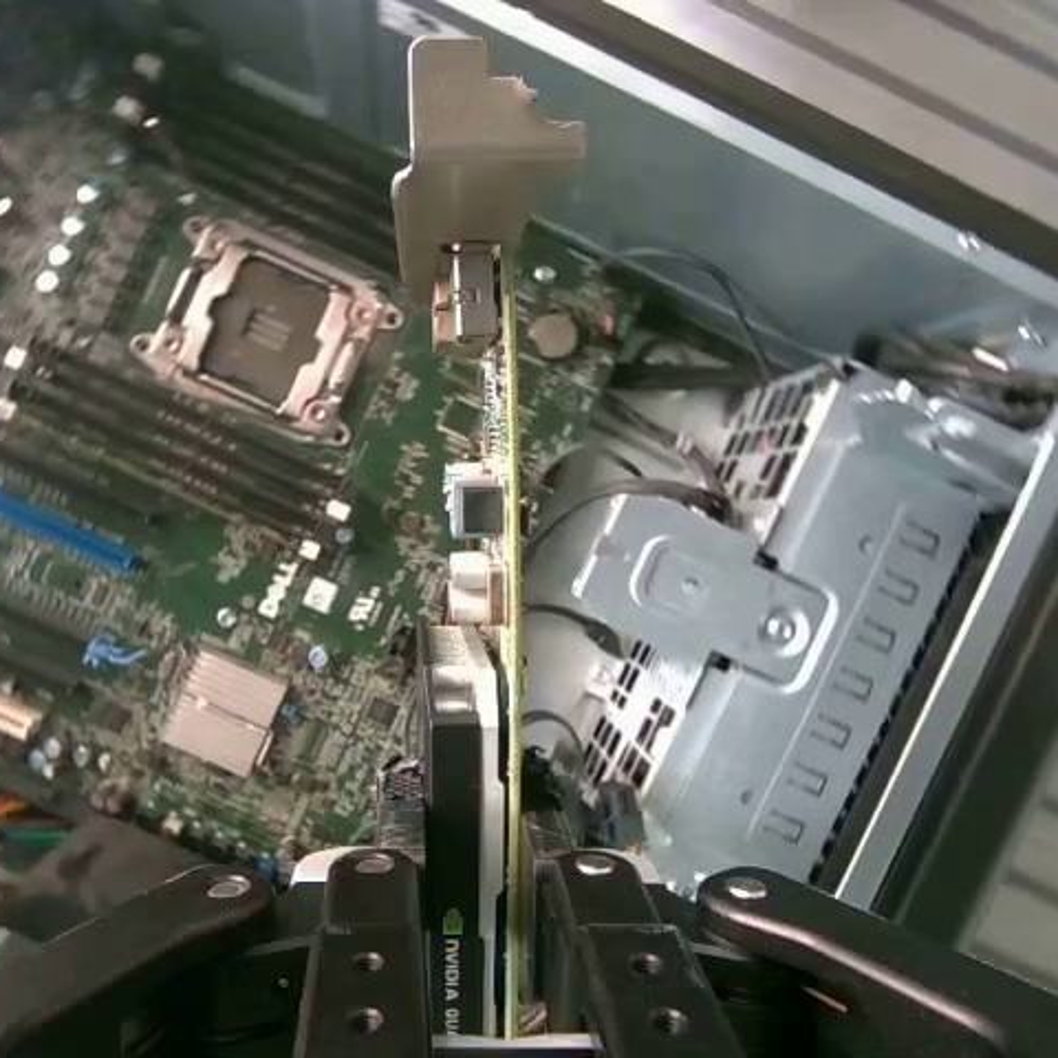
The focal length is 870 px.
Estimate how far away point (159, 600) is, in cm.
37.9
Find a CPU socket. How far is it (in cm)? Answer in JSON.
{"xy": [265, 331], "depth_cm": 37.4}
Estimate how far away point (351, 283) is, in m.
0.375
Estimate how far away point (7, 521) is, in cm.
37.4
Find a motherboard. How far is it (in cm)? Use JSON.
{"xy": [124, 574], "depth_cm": 37.8}
